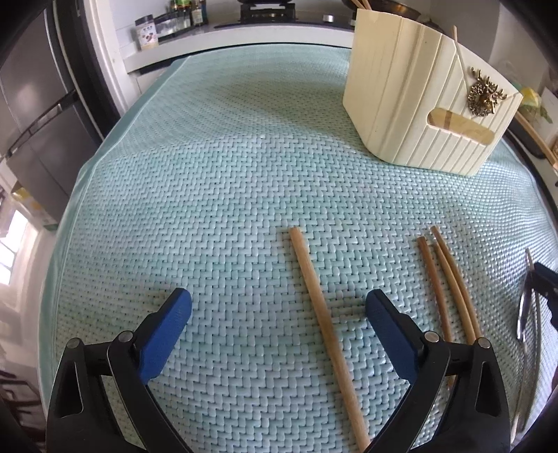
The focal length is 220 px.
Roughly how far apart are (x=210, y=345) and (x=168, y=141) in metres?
0.184

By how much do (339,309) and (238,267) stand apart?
0.062 meters

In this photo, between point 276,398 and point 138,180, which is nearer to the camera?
point 276,398

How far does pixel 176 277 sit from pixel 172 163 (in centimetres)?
10.2

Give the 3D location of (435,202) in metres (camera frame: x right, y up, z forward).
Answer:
(0.134, 0.023, 0.146)

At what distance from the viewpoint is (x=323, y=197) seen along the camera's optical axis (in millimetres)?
146

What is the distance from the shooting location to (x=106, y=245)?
4.97 inches

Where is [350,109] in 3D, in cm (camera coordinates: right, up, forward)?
(7.7, 12.8, 19.2)

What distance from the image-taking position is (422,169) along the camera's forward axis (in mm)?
164

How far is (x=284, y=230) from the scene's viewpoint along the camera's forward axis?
133mm

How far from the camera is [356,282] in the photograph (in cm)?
11.6

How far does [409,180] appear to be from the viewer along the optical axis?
0.158 meters

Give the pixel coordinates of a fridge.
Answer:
(31, 104)

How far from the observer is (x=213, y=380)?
89 mm

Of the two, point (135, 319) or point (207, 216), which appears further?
point (207, 216)

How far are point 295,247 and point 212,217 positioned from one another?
2.26 inches

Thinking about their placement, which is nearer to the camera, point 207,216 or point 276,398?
point 276,398

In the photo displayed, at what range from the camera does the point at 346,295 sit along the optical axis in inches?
4.43
